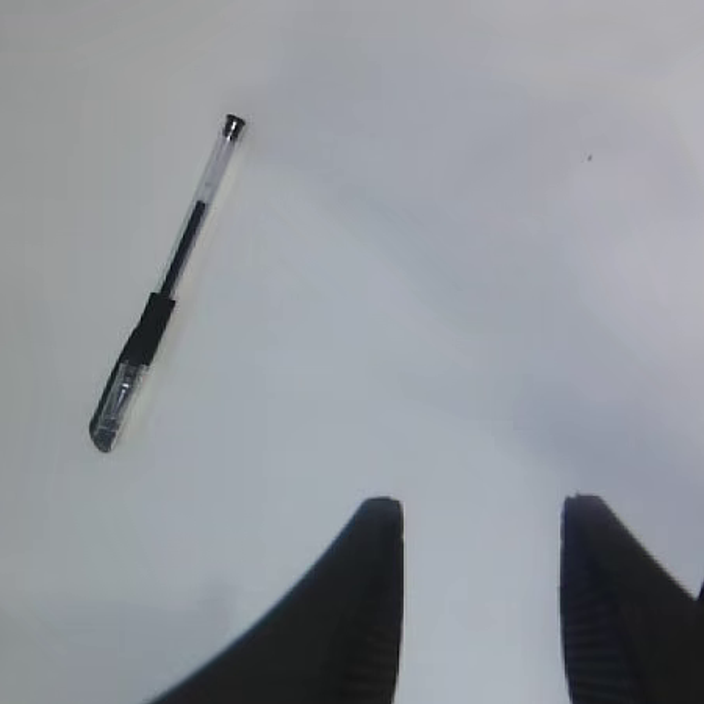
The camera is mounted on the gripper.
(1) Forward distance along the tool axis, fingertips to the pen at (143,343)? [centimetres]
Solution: 19.9 cm
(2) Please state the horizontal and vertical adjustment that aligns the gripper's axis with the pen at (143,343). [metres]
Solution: 0.139 m left, then 0.040 m down
